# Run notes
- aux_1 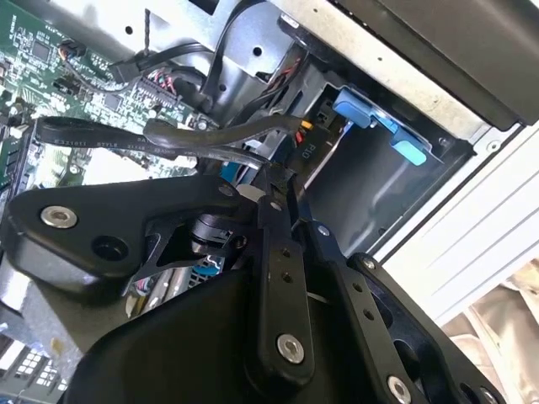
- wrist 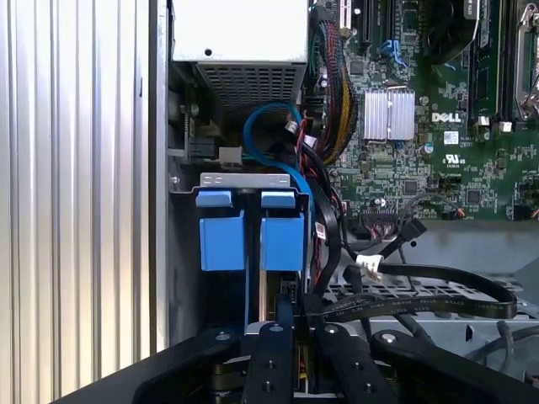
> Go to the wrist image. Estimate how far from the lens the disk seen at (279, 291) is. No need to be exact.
The range from the camera to the disk seen at (279, 291) is 171 mm.
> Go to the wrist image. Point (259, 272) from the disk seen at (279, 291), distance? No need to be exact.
Measured point to point, point (259, 272) and the disk seen at (279, 291) are 14 mm apart.
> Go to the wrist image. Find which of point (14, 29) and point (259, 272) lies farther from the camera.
For point (14, 29) versus point (259, 272), the deeper object is point (14, 29).
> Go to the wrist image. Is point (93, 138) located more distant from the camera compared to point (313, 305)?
Yes
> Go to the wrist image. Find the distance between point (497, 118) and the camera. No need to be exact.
Point (497, 118) lies at roughly 286 mm from the camera.
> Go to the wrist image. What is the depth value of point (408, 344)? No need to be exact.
The z-distance from the camera to point (408, 344) is 98 mm.
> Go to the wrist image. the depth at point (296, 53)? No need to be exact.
The z-distance from the camera to point (296, 53) is 150 mm.
